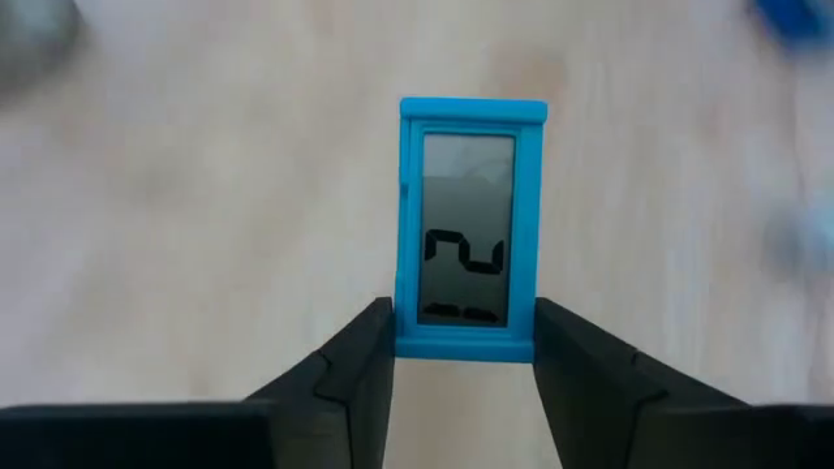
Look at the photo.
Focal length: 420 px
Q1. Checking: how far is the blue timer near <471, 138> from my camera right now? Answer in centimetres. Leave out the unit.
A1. 9.9

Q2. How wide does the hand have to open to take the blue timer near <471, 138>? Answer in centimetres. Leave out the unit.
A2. 3.2

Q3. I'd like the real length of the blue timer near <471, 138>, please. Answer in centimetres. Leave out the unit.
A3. 5.9

